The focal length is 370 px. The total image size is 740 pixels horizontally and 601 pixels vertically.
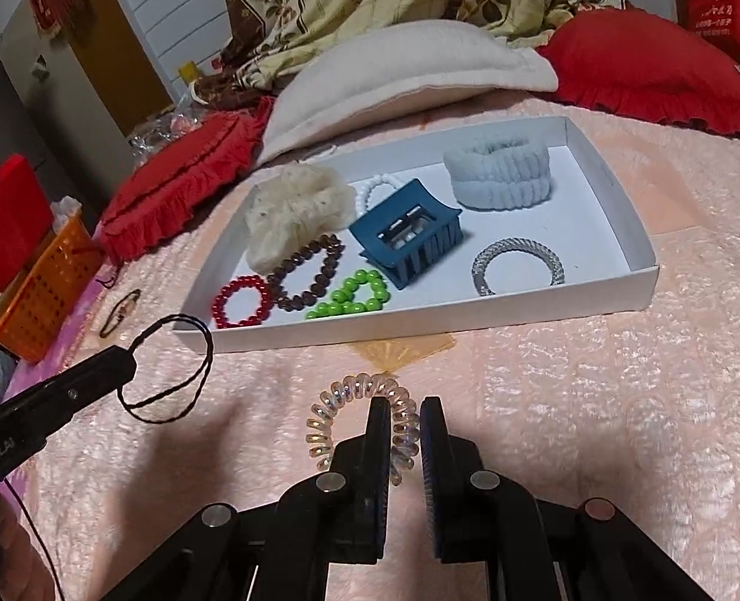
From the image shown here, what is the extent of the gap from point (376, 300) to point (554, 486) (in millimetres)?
156

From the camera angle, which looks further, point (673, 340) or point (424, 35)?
point (424, 35)

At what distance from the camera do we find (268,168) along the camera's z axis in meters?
0.469

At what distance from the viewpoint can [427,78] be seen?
374 millimetres

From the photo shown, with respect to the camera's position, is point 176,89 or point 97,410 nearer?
point 97,410

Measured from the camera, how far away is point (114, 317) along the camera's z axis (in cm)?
40.6

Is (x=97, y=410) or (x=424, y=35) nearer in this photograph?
(x=97, y=410)

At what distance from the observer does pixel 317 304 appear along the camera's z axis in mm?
267

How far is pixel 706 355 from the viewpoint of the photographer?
0.447 ft

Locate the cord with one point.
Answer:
(177, 369)

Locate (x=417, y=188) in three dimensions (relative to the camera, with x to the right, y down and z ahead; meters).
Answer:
(0.033, -0.079, 0.252)

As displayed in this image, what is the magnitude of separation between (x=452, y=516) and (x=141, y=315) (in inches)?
16.48

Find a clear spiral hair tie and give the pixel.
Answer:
[360, 411]

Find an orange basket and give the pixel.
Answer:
[41, 291]

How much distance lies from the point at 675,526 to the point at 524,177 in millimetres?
236

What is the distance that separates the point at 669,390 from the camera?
13.7 centimetres

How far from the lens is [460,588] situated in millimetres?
121

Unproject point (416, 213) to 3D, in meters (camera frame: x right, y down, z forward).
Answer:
(0.032, -0.060, 0.251)

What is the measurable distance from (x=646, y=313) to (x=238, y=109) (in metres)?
0.982

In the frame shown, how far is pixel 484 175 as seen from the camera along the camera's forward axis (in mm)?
251
